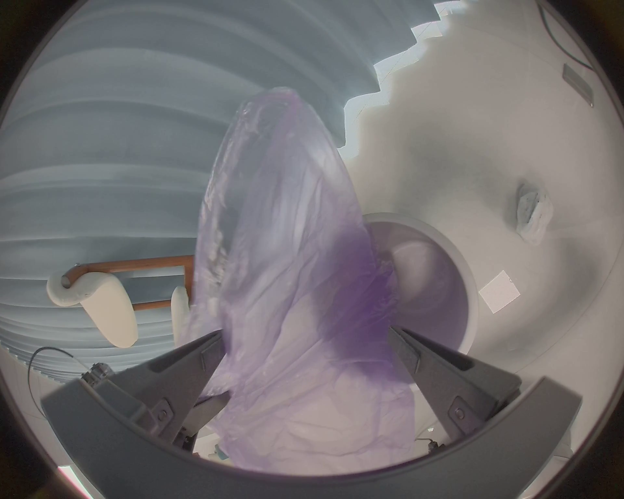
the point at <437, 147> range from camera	27.7 centimeters
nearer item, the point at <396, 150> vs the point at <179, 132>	The point at <179, 132>
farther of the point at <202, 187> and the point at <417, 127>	The point at <202, 187>
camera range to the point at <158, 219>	32.8 centimeters
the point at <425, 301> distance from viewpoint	31.8 centimeters
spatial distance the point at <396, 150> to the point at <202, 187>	50.3 centimeters
